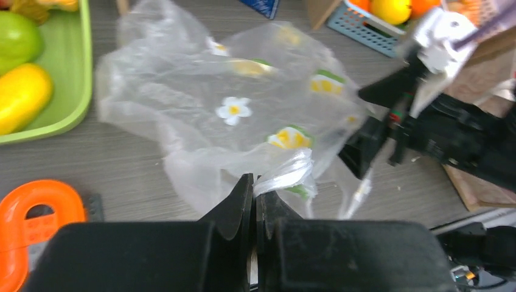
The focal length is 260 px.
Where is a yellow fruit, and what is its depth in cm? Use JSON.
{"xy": [25, 82], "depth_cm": 34.7}
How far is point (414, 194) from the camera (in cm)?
57.3
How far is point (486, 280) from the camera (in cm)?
57.9
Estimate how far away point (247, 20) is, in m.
0.541
